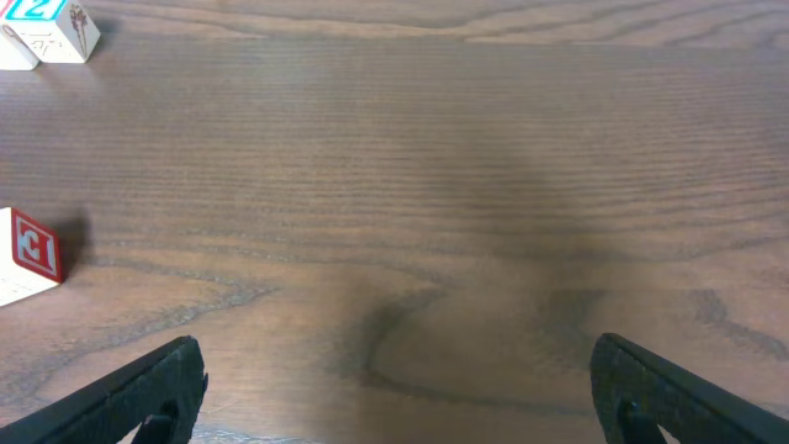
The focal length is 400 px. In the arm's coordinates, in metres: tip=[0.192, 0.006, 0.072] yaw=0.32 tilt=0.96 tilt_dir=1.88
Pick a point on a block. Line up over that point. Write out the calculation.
Block: at (31, 273)
Where the gripper would land: (387, 404)
Error right in the picture ≈ -0.156 m
Error up in the picture ≈ 0.047 m
Picture right, in the arm's axes = (cos(yaw), sin(yaw)) = (cos(0.32), sin(0.32)) = (0.949, 0.315)
Picture up, in the arm's axes = (-sin(yaw), cos(yaw)) = (-0.315, 0.949)
Move = error right × picture right + error up × picture up = -0.156 × (0.949, 0.315) + 0.047 × (-0.315, 0.949) = (-0.163, -0.005) m
Goal = tip + move = (0.192, 0.006) + (-0.163, -0.005) = (0.029, 0.001) m
Distance to move = √((-0.163)² + (-0.005)²) = 0.163 m
Lined up to begin with (within 0.02 m)? 0.163 ≥ 0.02, so no
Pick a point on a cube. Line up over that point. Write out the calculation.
Cube: at (20, 57)
Where the gripper would land: (387, 404)
Error right in the picture ≈ -0.231 m
Error up in the picture ≈ 0.192 m
Picture right, in the arm's axes = (cos(yaw), sin(yaw)) = (cos(0.32), sin(0.32)) = (0.949, 0.315)
Picture up, in the arm's axes = (-sin(yaw), cos(yaw)) = (-0.315, 0.949)
Move = error right × picture right + error up × picture up = -0.231 × (0.949, 0.315) + 0.192 × (-0.315, 0.949) = (-0.280, 0.109) m
Goal = tip + move = (0.192, 0.006) + (-0.280, 0.109) = (-0.088, 0.115) m
Distance to move = √((-0.280)² + 0.109²) = 0.300 m
Lined up to begin with (within 0.02 m)? 0.300 ≥ 0.02, so no
